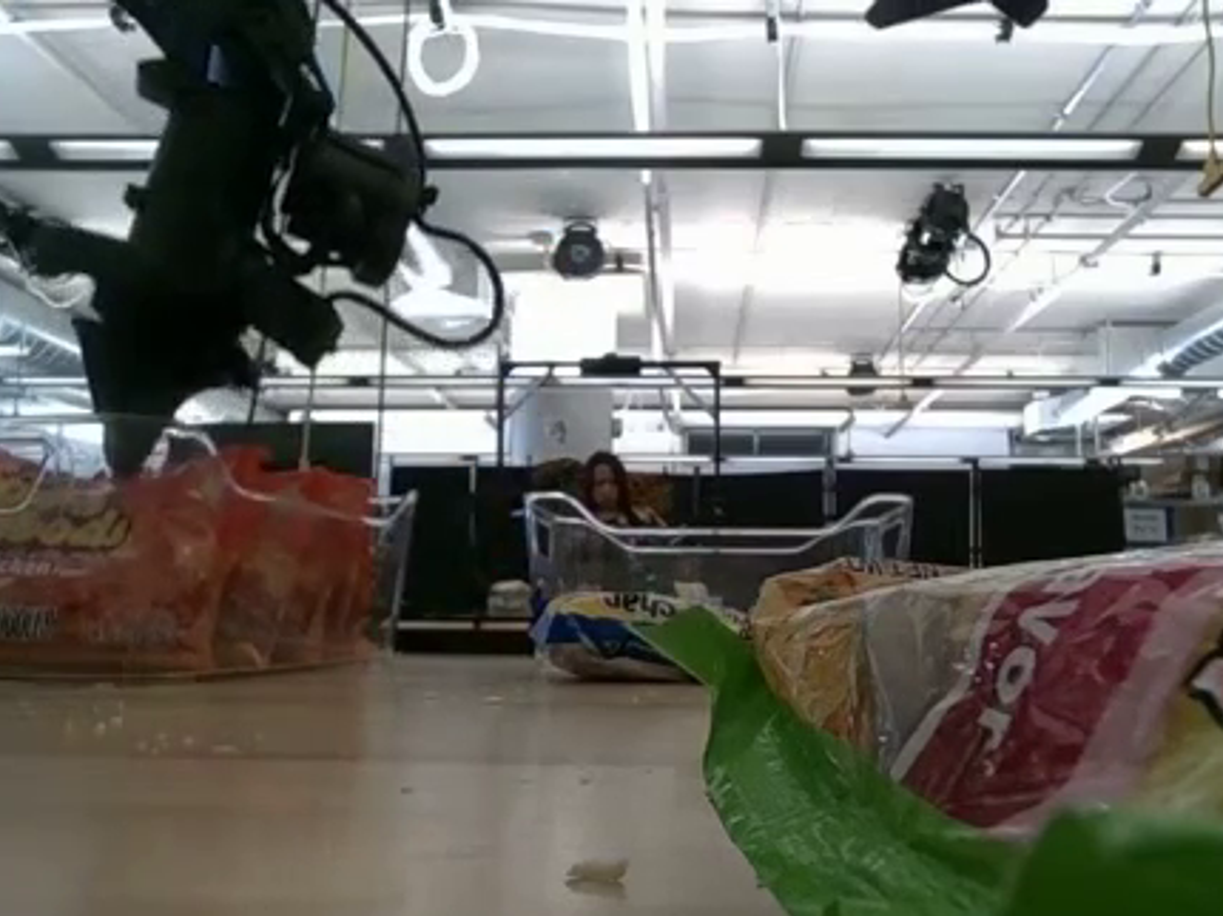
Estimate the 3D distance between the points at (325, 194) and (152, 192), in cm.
8.4
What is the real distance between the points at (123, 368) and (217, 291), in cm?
6.2
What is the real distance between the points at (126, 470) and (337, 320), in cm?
13.2
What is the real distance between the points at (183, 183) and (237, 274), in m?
0.05
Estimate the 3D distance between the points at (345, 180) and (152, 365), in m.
0.14
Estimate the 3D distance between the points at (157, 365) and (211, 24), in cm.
18.2
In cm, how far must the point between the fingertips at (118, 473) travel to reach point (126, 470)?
0.7
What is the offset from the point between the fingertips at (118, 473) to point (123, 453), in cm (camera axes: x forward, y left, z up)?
-0.7, -0.7, 1.0
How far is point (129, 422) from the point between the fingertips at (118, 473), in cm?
2.9
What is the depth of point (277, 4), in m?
0.50
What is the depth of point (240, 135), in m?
0.49
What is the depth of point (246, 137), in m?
0.49
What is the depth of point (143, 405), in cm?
47.2
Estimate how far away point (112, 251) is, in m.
0.41
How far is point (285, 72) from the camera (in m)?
0.49
